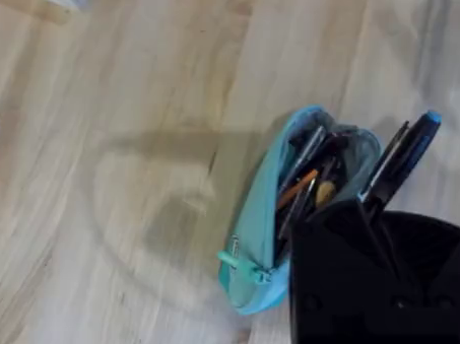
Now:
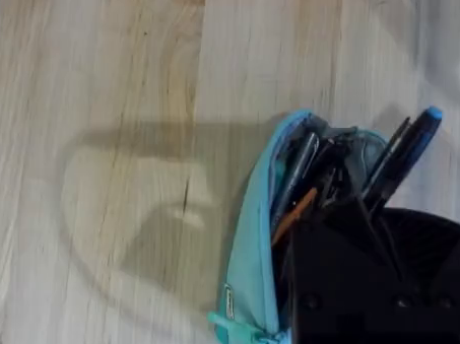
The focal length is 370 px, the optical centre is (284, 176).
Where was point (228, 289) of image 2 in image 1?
[236, 239]
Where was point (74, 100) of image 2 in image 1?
[139, 75]
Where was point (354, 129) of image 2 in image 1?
[355, 128]
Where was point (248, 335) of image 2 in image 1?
[247, 268]
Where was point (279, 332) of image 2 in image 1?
[272, 268]
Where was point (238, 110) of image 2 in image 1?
[264, 101]
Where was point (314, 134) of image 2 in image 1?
[322, 127]
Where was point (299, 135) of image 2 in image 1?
[309, 127]
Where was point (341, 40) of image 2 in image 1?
[356, 57]
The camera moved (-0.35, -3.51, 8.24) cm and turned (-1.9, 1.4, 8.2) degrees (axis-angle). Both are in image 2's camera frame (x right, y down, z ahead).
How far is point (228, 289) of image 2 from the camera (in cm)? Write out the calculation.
Match in image 1: (236, 239)
Lens distortion: small
Corrected for the turn = (236, 239) rotated by (1.9, -1.4, -8.2) degrees = (236, 233)
Disparity in y = 233 - 289 = -56 px
Pixels from centre = 233 - 176 = 57 px
Depth = (focal length * move down - pixels from centre * move ahead) / disparity = (370 * (-3.51) - 57 * 8.24) / (-56) = (-1298.7 - 469.68) / (-56) = -1768.38 / (-56) = 31.6 cm
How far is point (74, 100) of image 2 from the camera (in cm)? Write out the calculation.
Match in image 1: (139, 75)
Lens distortion: small
Corrected for the turn = (139, 75) rotated by (1.9, -1.4, -8.2) degrees = (113, 83)
Disparity in x = 113 - 74 = 39 px
Pixels from centre = 113 - 284 = -171 px
Depth = (focal length * move right - pixels from centre * move ahead) / disparity = (370 * (-0.35) - (-171) * 8.24) / 39 = (-129.5 - (-1409.04)) / 39 = 1279.54 / 39 = 32.8 cm
